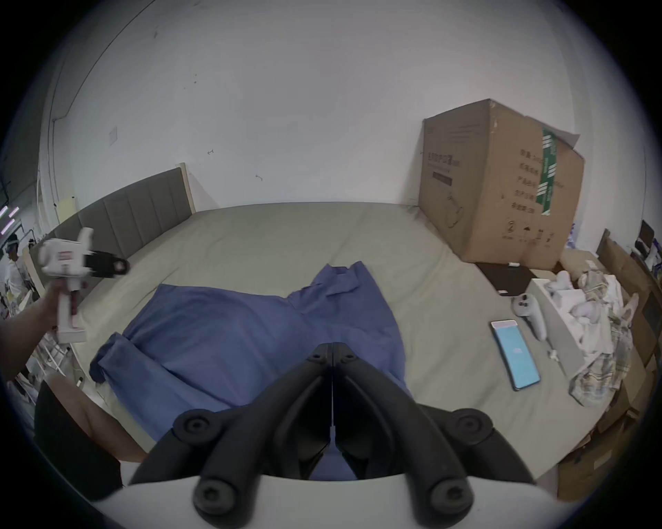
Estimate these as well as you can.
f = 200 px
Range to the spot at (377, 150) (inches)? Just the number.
35.8

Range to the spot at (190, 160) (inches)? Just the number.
39.4

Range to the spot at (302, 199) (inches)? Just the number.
43.6

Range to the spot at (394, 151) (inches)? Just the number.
35.4

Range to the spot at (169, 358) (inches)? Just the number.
9.9

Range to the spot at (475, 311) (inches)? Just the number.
14.0

